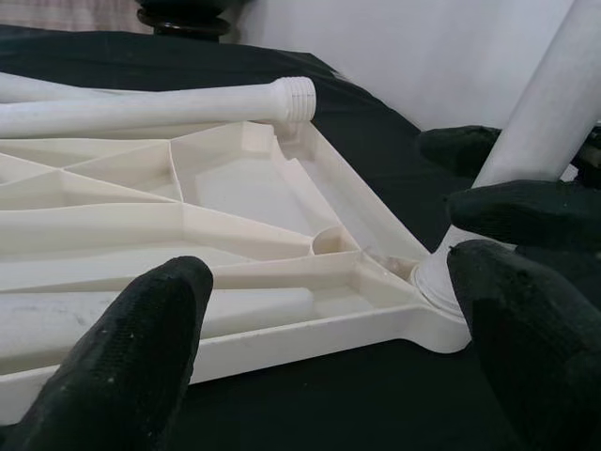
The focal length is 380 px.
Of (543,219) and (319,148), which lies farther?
(319,148)

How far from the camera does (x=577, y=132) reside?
188 mm

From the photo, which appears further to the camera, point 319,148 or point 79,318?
point 319,148

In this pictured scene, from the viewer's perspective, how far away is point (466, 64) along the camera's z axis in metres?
0.56

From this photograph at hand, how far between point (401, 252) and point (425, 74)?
1.497 ft

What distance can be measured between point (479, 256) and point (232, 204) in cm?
23.9

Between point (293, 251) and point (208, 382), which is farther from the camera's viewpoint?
point (293, 251)

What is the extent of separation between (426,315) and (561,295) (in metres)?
0.17

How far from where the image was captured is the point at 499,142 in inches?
8.20

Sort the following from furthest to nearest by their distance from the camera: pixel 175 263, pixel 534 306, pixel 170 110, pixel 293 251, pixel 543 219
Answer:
1. pixel 170 110
2. pixel 293 251
3. pixel 543 219
4. pixel 175 263
5. pixel 534 306

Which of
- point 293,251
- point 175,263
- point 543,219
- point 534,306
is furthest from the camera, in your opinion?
point 293,251

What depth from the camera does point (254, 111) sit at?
0.38m

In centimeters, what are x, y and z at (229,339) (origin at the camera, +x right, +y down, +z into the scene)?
(-3.6, 5.3, 18.0)

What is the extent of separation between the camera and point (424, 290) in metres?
0.23

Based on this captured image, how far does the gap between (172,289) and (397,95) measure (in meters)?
0.67

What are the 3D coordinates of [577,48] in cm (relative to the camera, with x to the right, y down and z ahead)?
(12.7, -8.4, 17.9)

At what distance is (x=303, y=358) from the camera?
0.21 m

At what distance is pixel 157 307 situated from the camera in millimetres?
72

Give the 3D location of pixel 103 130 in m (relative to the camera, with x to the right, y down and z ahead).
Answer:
(-0.175, -0.084, 0.329)

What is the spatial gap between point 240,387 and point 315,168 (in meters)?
0.24

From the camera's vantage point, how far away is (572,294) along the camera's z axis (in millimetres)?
68

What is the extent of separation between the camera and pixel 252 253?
0.854 ft

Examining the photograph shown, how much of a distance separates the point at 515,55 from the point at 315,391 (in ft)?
1.64
